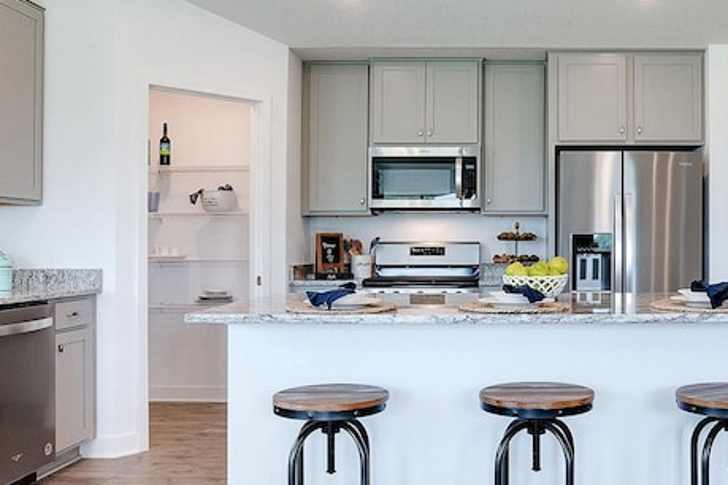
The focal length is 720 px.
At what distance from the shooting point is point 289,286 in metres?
4.73

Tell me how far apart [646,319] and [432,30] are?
2778 mm

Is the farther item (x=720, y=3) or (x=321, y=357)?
(x=720, y=3)

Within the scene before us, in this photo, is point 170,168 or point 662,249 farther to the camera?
point 170,168

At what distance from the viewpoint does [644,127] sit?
15.1 feet

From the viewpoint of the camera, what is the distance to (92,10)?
3879 millimetres

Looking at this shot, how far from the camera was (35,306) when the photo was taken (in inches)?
130

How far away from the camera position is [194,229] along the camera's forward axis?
5246 mm

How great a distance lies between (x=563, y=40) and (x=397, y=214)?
5.51 ft

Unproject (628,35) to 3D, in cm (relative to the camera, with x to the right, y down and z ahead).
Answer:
(163, -127, 438)

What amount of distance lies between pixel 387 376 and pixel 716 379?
113 cm

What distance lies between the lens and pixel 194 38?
165 inches

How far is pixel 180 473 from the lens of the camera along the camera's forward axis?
11.4 ft

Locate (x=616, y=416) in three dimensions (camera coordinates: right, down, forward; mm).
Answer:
(869, 598, 2400)

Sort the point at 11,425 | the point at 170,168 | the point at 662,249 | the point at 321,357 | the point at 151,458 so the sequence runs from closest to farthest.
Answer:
the point at 321,357
the point at 11,425
the point at 151,458
the point at 662,249
the point at 170,168

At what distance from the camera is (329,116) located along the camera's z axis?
5.08 metres

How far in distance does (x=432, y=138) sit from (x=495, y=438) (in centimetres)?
285

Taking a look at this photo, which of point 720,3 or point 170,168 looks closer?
point 720,3

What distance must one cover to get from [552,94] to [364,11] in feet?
4.57

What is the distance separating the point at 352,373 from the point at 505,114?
3.00 metres

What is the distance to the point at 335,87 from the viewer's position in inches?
200

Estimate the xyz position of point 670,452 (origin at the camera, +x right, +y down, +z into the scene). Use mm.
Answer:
(1054, 723, 2378)

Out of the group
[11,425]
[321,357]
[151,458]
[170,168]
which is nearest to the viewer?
[321,357]
